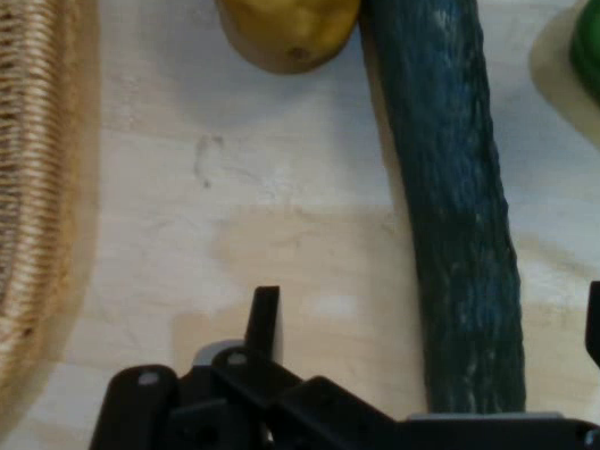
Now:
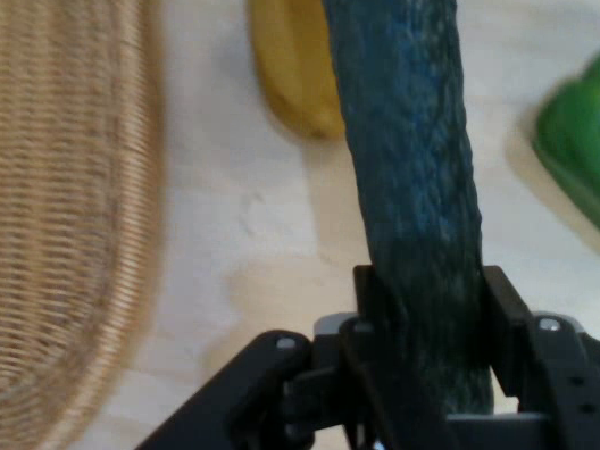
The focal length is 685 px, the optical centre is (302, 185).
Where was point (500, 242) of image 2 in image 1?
[530, 187]
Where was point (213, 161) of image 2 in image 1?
[158, 96]
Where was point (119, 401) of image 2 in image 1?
[46, 401]
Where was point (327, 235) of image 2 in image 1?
[305, 186]
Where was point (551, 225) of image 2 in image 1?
[592, 165]
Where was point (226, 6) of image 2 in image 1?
out of view
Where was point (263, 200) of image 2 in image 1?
[222, 143]
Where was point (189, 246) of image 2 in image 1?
[130, 203]
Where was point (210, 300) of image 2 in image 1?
[158, 271]
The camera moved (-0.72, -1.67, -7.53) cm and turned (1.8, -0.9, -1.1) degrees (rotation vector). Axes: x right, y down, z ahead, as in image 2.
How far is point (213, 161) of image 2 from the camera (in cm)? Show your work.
Same point in image 1: (158, 96)
Lens distortion: small
Corrected for the turn = (158, 96) rotated by (-1.8, 0.9, 1.1) degrees = (171, 115)
Parallax in y = 115 - 161 = -46 px
Pixels from centre = 115 - 185 = -70 px
Depth = (focal length * move down - pixels from centre * move ahead) / parallax = (685 * (-1.67) - (-70) * (-7.53)) / (-46) = (-1143.95 - 527.1) / (-46) = -1671.05 / (-46) = 36.3 cm
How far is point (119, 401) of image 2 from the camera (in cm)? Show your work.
Same point in image 1: (46, 401)
Lens distortion: small
Corrected for the turn = (46, 401) rotated by (-1.8, 0.9, 1.1) degrees = (51, 419)
Parallax in x = 51 - 119 = -68 px
Pixels from centre = 51 - 302 = -251 px
Depth = (focal length * move right - pixels from centre * move ahead) / parallax = (685 * (-0.72) - (-251) * (-7.53)) / (-68) = (-493.2 - 1890.03) / (-68) = -2383.23 / (-68) = 35.0 cm
